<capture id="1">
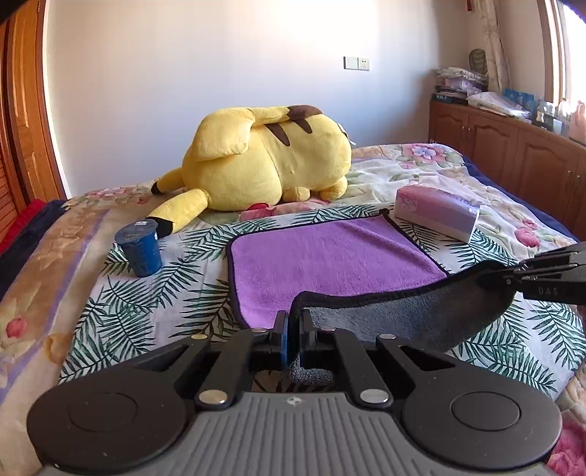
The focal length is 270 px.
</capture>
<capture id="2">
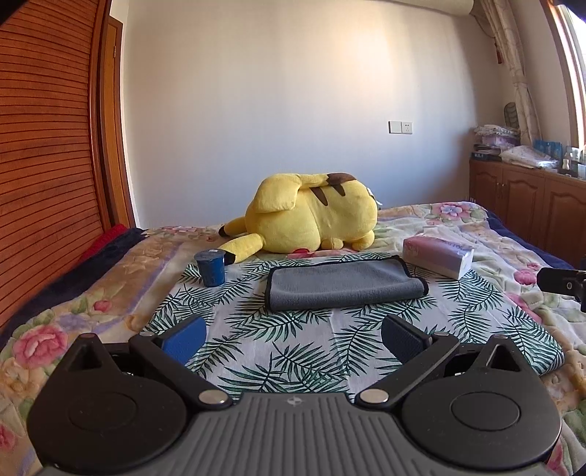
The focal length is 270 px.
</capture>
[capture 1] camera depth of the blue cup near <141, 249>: 13in.
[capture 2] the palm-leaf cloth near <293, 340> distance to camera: 15in.
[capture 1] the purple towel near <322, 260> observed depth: 15in.
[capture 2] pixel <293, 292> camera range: 19in.
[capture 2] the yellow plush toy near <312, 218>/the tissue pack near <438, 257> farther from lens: The yellow plush toy.
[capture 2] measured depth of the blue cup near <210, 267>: 21in.
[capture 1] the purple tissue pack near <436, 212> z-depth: 17in.
